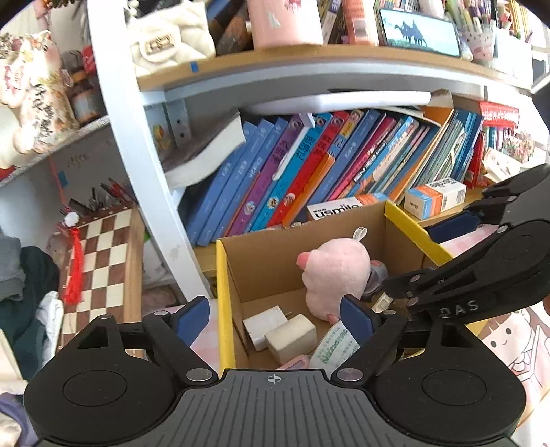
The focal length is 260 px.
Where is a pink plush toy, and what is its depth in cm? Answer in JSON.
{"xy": [335, 272], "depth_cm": 26.4}
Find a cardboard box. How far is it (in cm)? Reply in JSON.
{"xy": [222, 275], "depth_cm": 25.6}
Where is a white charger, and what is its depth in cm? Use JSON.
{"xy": [263, 325], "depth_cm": 30.0}
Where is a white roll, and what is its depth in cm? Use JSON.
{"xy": [332, 351], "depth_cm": 20.0}
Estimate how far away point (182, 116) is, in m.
0.480
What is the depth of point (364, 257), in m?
0.279
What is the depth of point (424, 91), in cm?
50.1
